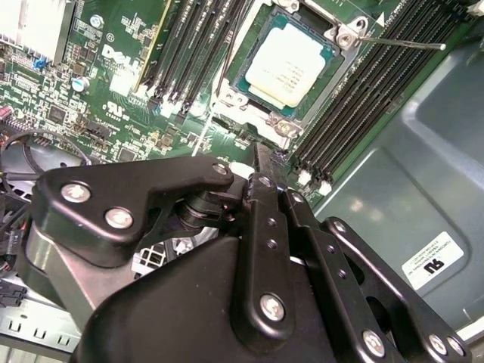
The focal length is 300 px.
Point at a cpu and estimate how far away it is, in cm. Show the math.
Position in the image: (288, 65)
Edges: (267, 100), (306, 32)
Span in pixels = √((306 − 267)² + (100 − 32)²) = 78 px
Physical span ≈ 4.9 cm
Distance from the camera = focal length × physical span / span in pixels = 300 × 4.9 / 78 = 18.8 cm
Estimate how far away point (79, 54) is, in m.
0.20
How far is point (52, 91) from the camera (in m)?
0.22
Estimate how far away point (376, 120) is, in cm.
22.3
